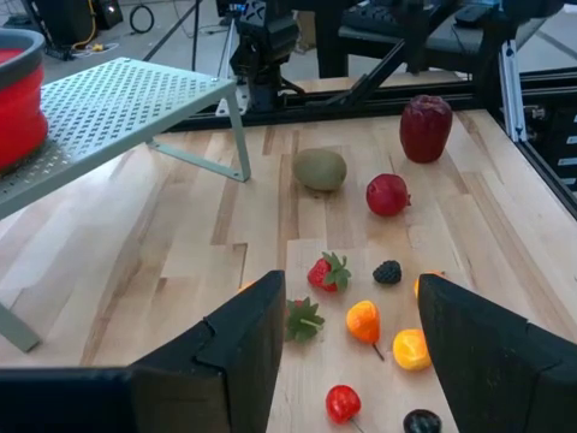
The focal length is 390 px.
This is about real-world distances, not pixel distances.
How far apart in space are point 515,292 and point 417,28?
30.6 cm

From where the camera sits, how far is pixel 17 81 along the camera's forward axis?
29.6 cm

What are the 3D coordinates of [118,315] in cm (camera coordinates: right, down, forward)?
(-16.1, 9.5, 38.1)

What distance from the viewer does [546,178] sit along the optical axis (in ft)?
1.507

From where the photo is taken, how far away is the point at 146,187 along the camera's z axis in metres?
0.547

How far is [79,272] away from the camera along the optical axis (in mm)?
433

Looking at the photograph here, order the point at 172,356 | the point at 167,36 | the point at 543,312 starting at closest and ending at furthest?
the point at 172,356 → the point at 543,312 → the point at 167,36

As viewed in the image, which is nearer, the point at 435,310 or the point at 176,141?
the point at 435,310

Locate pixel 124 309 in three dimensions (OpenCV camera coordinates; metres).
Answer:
(-0.157, 0.090, 0.385)

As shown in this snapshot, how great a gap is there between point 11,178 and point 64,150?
4.6cm

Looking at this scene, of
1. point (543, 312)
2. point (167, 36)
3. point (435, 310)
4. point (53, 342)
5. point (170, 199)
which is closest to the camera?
point (435, 310)

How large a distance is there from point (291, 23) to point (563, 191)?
42.2cm

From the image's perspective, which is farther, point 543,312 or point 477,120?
point 477,120

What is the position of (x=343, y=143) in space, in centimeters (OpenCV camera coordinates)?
(8.3, -10.9, 57.9)

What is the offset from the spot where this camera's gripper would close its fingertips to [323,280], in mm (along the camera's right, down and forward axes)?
(15, 39, 248)

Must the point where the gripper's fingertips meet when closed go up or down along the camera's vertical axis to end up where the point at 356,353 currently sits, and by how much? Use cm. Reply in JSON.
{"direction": "down", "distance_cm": 9.3}

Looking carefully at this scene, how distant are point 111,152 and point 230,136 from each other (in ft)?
0.946

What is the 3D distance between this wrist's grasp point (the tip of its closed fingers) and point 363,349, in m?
0.233

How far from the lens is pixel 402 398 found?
0.283m

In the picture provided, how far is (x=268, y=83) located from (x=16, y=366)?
0.475m

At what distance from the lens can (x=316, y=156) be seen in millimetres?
476

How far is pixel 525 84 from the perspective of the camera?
638 millimetres

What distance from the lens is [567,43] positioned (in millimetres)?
2384

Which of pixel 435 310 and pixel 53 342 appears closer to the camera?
pixel 435 310

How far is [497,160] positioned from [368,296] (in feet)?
0.956

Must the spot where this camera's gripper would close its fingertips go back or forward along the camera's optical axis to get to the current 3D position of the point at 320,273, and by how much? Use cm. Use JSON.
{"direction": "forward", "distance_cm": 25.7}

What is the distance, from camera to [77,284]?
1.375 feet
